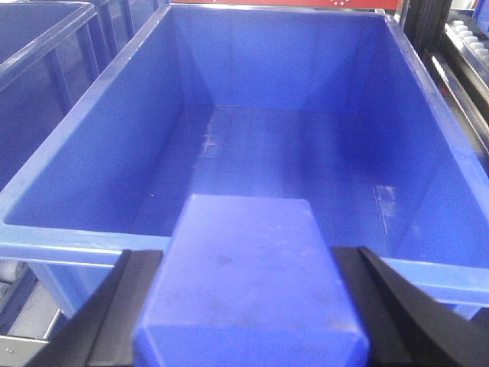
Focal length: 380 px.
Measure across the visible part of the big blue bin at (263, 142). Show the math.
Physical span ≈ 36.0 cm
Opposite edges: (62, 121), (480, 165)
Span in pixels = √((480 − 62)² + (165 − 121)²) = 420 px
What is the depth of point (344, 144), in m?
0.601
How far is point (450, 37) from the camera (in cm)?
100.9
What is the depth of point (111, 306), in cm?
8.2
